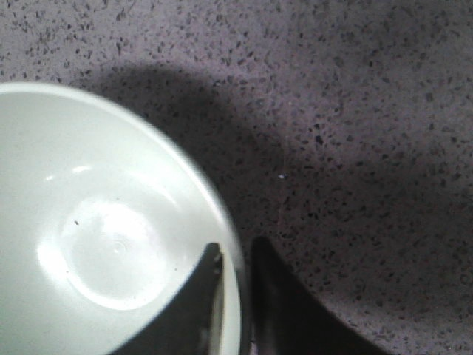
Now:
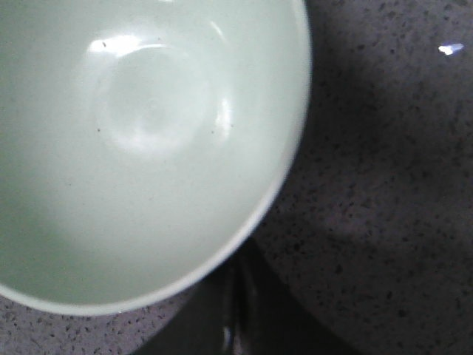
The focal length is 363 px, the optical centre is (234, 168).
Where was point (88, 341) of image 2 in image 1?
out of view
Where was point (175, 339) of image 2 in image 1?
on the gripper
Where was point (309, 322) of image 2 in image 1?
on the gripper
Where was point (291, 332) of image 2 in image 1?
on the gripper
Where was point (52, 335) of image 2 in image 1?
out of view
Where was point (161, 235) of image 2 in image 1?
out of view
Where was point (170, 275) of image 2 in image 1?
out of view
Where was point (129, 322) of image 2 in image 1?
out of view
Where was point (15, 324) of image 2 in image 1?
out of view
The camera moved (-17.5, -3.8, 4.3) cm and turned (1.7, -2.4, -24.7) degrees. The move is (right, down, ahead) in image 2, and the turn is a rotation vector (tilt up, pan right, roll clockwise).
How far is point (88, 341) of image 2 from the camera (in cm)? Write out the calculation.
Match in image 1: out of view, so can't triangulate
Estimated depth: about 16.4 cm
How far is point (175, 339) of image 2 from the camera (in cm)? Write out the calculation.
Match in image 1: it moves with the camera, so can't triangulate
Estimated depth: about 6.5 cm
